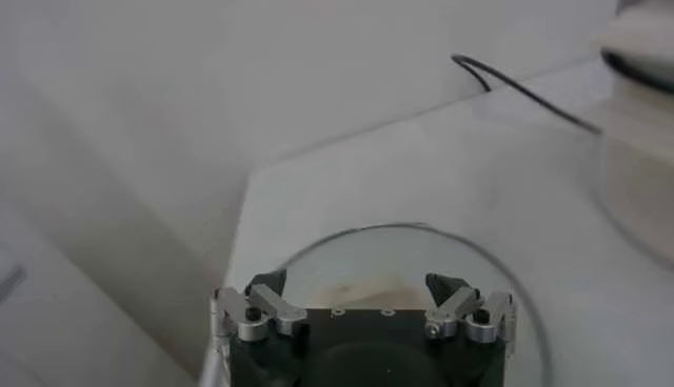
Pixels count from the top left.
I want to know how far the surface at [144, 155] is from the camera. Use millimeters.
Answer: approx. 576 mm
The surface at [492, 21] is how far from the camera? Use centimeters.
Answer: approx. 54.3 cm
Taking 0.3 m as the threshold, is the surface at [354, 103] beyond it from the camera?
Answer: yes
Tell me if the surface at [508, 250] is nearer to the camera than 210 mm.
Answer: no
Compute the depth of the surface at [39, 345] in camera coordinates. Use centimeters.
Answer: approx. 43.0 cm
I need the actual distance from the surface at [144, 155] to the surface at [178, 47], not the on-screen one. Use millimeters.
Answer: approx. 187 mm
